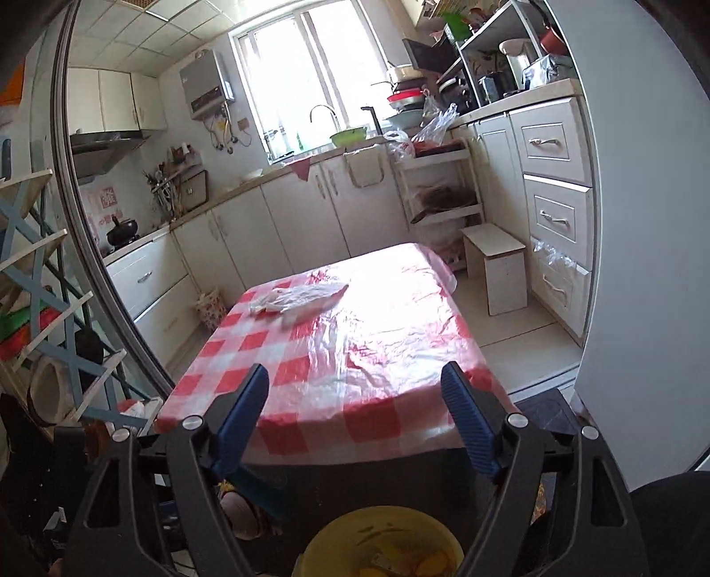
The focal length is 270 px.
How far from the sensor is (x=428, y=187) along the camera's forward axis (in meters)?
1.33

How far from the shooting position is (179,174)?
1.74 meters

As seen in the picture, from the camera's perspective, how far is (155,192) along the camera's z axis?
1.74 m

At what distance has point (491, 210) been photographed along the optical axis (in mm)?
1099

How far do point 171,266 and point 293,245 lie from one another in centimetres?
84.9

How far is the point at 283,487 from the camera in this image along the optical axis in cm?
61.0

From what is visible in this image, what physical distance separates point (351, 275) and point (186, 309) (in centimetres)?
145.6

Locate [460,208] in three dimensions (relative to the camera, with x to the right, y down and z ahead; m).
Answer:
(0.516, -0.428, 1.206)

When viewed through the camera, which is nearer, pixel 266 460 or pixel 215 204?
pixel 266 460

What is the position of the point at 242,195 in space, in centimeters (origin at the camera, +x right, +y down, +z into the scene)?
(-66.0, -60.0, 144.7)

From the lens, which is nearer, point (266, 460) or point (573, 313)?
point (266, 460)

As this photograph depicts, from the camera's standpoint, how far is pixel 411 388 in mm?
274

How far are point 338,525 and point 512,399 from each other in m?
0.59

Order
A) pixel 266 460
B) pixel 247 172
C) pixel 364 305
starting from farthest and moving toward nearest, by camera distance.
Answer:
pixel 247 172
pixel 364 305
pixel 266 460

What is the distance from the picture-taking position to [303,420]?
282 mm

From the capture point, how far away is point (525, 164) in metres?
0.68

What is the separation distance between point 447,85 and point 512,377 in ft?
5.27
